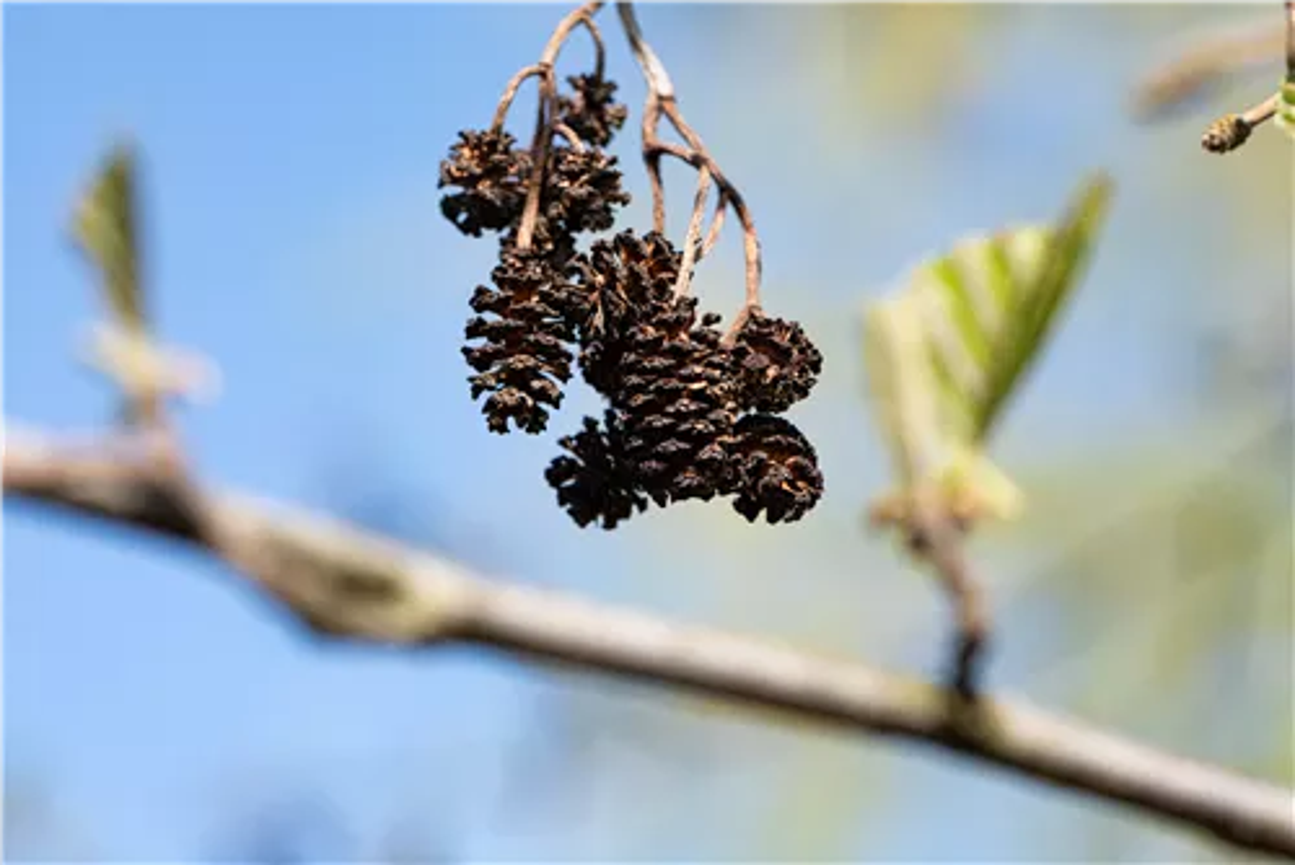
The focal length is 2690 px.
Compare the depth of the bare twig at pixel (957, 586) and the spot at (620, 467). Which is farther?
The spot at (620, 467).
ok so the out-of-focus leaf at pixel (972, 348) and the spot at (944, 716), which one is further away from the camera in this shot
The out-of-focus leaf at pixel (972, 348).
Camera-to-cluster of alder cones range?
8.8 inches.
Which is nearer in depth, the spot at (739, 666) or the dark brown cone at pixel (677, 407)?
The spot at (739, 666).
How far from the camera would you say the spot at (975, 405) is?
8.0 inches.
